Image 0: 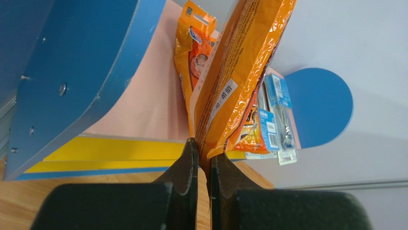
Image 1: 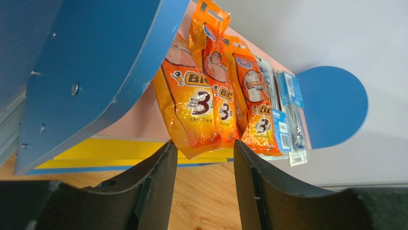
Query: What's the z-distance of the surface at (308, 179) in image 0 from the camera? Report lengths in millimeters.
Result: 1067 millimetres
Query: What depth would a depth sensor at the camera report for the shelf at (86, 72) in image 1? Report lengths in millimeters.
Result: 143 millimetres
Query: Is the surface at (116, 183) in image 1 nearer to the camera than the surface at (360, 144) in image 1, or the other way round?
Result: the surface at (116, 183) in image 1
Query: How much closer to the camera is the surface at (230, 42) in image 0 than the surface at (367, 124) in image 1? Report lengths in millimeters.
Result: 551 millimetres
